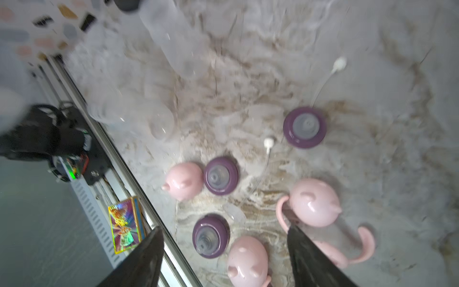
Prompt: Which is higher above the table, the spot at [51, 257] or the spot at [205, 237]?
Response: It's the spot at [205, 237].

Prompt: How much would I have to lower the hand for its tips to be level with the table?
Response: The drop is 208 mm.

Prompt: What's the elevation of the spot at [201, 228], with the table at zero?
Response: It's 23 mm up.

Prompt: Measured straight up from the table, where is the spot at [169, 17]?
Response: Its height is 132 mm.

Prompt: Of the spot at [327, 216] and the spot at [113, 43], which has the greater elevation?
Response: It's the spot at [327, 216].

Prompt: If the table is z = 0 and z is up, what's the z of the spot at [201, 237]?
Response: Its height is 28 mm.

